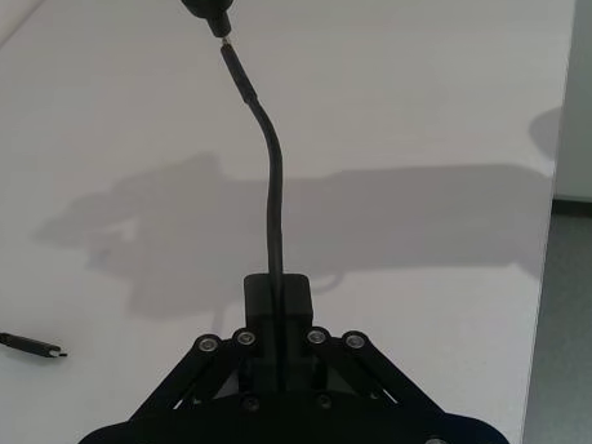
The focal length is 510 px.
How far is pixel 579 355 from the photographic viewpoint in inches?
41.78

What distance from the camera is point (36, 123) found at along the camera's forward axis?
44.2cm

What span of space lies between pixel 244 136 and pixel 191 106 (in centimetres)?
7.0

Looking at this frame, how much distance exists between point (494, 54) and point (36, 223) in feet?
1.21

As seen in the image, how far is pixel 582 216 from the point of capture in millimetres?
1311

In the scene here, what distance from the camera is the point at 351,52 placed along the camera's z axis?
434 mm

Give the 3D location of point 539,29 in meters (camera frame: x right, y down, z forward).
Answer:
(0.193, -0.153, 0.420)

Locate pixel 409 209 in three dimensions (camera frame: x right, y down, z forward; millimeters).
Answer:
(69, -7, 317)

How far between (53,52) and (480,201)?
454mm

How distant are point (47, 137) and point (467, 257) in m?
0.35

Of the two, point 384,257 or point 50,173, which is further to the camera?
point 50,173

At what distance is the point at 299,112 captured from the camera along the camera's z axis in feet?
1.28

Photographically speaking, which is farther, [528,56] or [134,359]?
[528,56]

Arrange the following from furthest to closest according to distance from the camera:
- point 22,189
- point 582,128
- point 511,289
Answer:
point 582,128 → point 22,189 → point 511,289

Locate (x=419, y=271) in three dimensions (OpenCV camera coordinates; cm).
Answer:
(6.8, 2.8, 28.7)

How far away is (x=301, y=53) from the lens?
444mm

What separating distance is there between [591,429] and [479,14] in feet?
2.81

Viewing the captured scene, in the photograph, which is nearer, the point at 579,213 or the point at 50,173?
the point at 50,173

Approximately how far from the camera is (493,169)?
330 millimetres

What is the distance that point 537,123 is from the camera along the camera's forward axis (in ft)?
1.16

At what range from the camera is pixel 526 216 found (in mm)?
304

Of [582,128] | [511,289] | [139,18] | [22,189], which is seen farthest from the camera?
[582,128]

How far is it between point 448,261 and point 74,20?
504mm
